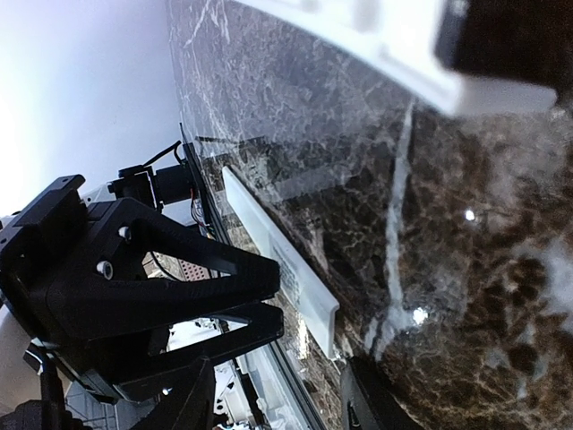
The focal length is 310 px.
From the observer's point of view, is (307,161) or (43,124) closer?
(307,161)

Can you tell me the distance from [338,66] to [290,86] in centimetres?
2.8

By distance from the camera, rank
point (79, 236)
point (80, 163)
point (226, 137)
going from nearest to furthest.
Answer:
1. point (79, 236)
2. point (226, 137)
3. point (80, 163)

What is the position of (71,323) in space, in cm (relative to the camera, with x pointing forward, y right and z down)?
(8.1, -6.8, 3.6)

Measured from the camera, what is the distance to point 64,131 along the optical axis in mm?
550

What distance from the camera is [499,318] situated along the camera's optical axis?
3.8cm

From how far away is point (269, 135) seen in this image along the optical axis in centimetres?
11.7

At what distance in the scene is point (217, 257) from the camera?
4.61 inches

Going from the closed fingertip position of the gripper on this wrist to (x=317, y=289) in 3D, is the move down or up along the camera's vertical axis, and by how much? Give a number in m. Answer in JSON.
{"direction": "up", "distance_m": 0.027}

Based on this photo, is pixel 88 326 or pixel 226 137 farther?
pixel 226 137

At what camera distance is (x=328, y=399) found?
134 mm

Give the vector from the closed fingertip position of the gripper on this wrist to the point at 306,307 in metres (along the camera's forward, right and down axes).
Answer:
(0.025, 0.011, -0.015)

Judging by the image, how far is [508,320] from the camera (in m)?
0.04

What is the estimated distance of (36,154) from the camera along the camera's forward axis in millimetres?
544

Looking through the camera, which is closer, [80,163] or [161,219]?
[161,219]

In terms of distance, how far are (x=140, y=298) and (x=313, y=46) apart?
89 millimetres

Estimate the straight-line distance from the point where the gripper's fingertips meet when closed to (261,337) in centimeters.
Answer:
2.8

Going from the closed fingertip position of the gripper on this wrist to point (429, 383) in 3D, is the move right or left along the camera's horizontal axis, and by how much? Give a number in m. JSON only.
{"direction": "right", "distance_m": 0.035}

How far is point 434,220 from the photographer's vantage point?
1.93 inches

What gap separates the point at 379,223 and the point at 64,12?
0.71 m

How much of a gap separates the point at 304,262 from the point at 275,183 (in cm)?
3.5

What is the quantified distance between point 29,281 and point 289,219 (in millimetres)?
103

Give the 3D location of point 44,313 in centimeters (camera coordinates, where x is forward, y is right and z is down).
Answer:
(8.1, -8.1, 3.4)

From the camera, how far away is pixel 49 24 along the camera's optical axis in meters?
0.42

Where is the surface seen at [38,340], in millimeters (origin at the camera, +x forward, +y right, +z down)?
(89, -94, 49)

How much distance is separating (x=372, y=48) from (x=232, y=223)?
22.6 centimetres

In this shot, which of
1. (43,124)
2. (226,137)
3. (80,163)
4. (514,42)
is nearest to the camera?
(514,42)
